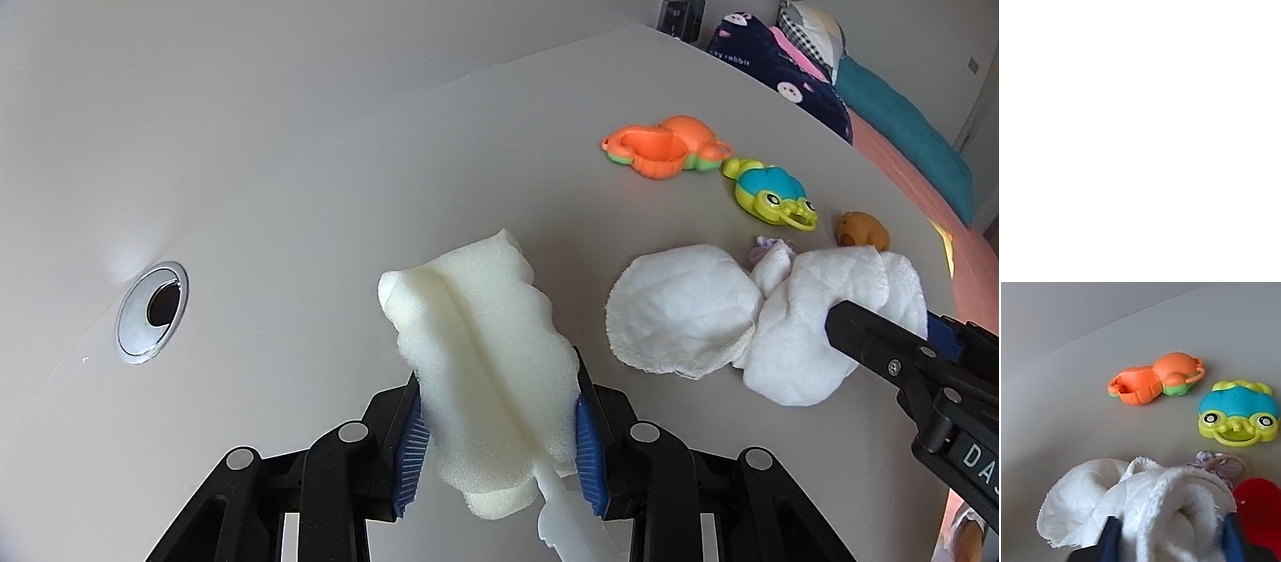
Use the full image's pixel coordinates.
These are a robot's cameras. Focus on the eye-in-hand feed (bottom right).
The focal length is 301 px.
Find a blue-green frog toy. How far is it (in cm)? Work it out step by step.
Location: (1239, 412)
Opposite edges: (1198, 413), (1280, 413)
Size in pixels = 1280 - 1198 = 82 px
True size: about 5.4 cm
Depth = focal length * true size / size in pixels = 301 * 5.4 / 82 = 19.8 cm
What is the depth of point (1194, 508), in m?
0.112
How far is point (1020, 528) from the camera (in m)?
0.185
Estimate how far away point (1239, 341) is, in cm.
28.1
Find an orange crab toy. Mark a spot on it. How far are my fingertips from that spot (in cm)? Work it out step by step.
Where the fingertips would meet: at (1174, 532), depth: about 12.9 cm
Orange crab toy: at (1156, 379), depth: about 22.4 cm
Ahead = object depth - fingertip depth = 22.4 - 12.9 = 9.5 cm
Right of the fingertips: about -1.2 cm
Down from the fingertips: about -9.0 cm
Total distance = sqrt(ahead^2 + right^2 + down^2) = sqrt(9.5^2 + (-1.2)^2 + (-9.0)^2) = 13.1 cm
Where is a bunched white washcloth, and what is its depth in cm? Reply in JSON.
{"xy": [1166, 536], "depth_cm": 10.5}
